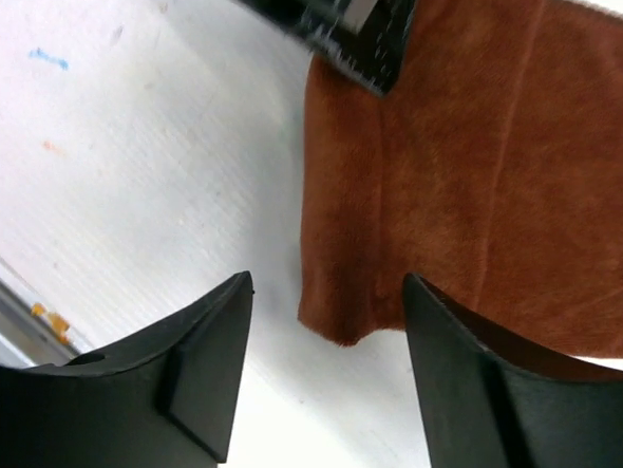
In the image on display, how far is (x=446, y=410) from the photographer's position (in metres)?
0.10

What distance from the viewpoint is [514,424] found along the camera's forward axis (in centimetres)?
5.9

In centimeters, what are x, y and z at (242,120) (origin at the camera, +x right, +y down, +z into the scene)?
(-3.0, -5.0, 18.3)

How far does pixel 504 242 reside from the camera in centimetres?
18.2

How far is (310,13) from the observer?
8.8cm

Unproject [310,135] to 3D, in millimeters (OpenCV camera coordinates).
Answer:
(0, -40, 169)

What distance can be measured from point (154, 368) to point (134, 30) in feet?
0.52

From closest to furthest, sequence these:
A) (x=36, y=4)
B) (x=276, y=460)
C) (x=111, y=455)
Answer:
(x=111, y=455) → (x=36, y=4) → (x=276, y=460)

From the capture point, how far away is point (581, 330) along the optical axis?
0.604 ft

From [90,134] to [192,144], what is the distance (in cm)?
4.5

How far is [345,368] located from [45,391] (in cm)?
17.4

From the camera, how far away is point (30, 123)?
185 millimetres

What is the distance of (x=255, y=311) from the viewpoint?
201 mm

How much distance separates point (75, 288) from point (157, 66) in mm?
110

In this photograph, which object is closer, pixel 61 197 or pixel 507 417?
pixel 507 417

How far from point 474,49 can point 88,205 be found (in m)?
0.18

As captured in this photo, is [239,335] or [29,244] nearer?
[239,335]

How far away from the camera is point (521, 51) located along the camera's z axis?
0.16 metres

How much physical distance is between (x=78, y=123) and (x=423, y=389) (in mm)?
177

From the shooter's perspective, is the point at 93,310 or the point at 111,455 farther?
the point at 93,310

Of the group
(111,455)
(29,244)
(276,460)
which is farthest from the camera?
(276,460)

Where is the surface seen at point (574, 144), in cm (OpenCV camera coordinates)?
(11.4, -3.9, 17.3)

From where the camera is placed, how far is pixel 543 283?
18.4cm
